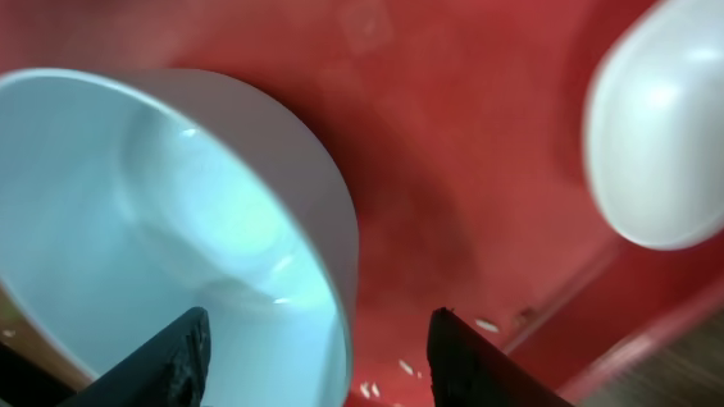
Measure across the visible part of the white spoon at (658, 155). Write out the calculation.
True size ≈ 5.2 cm
Edge pixels: (658, 5), (658, 250)
Size in pixels = 250 − 5 = 245 px
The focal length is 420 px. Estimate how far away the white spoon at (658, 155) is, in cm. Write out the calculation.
Depth = focal length × true size ÷ size in pixels = 420 × 5.2 ÷ 245 = 8.9 cm
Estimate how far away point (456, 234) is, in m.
0.12
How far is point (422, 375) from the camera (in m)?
0.15
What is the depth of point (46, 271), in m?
0.14
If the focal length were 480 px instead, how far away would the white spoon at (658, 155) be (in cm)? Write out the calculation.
Depth = focal length × true size ÷ size in pixels = 480 × 5.2 ÷ 245 = 10.2 cm
